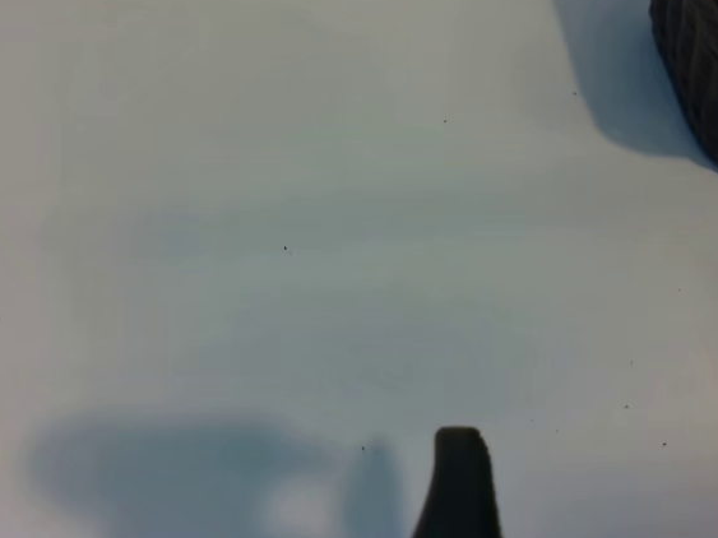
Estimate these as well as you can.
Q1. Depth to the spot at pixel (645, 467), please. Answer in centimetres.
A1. 27.1 centimetres.

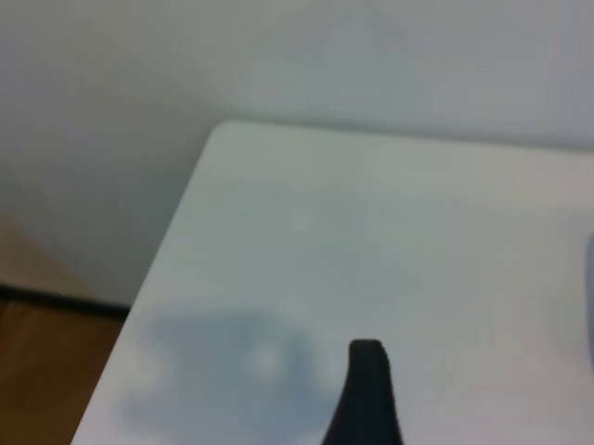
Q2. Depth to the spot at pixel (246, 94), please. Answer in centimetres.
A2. 49.4 centimetres.

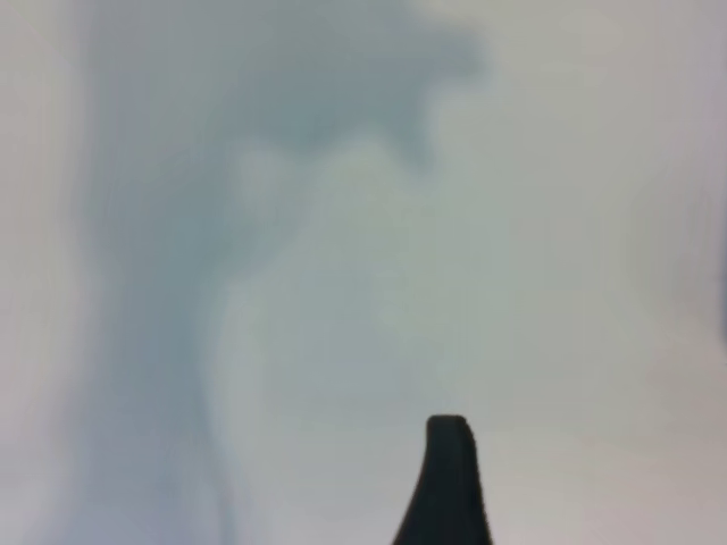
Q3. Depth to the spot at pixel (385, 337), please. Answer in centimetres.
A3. 29.3 centimetres.

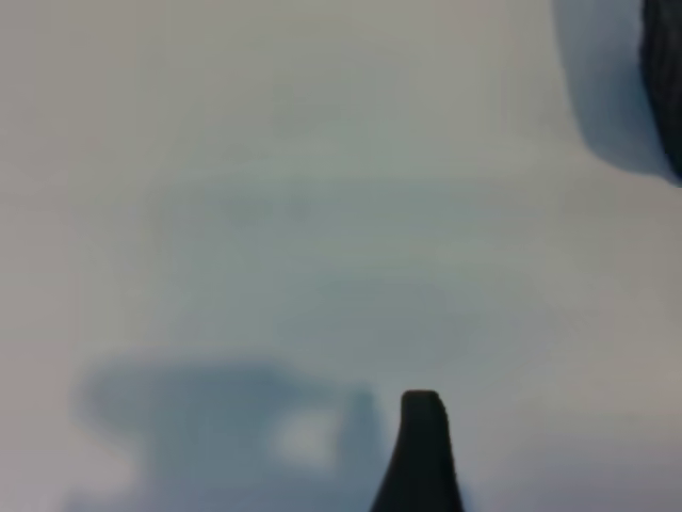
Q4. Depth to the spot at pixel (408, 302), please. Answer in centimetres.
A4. 25.9 centimetres.

